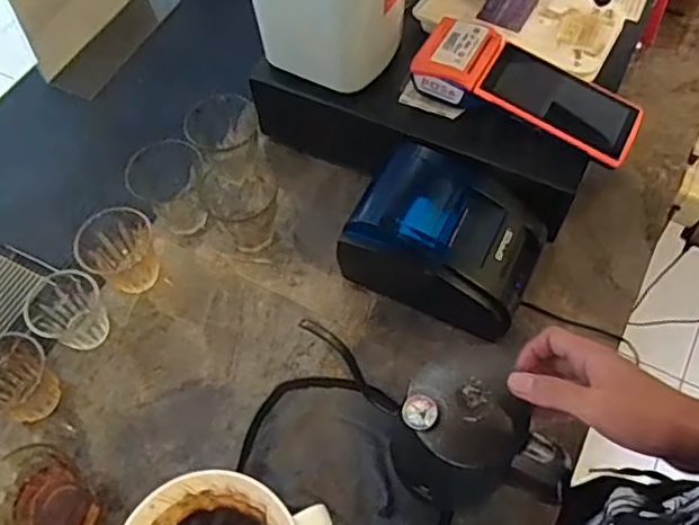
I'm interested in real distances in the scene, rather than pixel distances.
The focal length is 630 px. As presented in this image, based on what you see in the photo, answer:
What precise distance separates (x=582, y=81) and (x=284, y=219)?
0.341 meters

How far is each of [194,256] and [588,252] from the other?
421mm

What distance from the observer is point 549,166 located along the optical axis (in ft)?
2.022

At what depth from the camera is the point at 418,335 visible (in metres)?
0.634

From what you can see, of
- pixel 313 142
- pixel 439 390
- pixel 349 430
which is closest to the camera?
pixel 439 390

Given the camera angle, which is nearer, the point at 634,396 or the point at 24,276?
the point at 634,396

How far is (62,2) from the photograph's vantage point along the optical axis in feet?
2.581

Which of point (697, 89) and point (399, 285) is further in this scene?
point (697, 89)

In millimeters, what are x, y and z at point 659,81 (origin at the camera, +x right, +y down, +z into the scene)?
(386, -225, 796)

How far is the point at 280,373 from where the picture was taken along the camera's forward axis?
24.36 inches

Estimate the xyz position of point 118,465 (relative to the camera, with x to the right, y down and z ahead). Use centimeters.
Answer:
(-21.1, 18.6, 57.6)

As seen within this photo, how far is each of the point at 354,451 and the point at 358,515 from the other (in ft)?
0.182

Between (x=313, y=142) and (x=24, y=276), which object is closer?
(x=24, y=276)

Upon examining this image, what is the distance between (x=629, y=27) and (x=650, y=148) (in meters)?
0.136

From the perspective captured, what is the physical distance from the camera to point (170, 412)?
0.595m

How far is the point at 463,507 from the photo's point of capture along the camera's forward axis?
55.3 centimetres

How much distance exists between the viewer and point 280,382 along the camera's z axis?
0.612m

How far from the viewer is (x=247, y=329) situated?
0.642 m

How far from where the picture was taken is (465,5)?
26.96 inches

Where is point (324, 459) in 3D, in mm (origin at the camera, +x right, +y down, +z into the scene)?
(-23, 178, 574)

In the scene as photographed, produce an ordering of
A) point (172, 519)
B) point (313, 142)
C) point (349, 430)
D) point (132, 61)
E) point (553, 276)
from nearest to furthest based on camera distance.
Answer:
point (172, 519), point (349, 430), point (553, 276), point (313, 142), point (132, 61)

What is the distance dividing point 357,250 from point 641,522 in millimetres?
344

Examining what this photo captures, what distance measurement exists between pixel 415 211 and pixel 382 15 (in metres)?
0.190
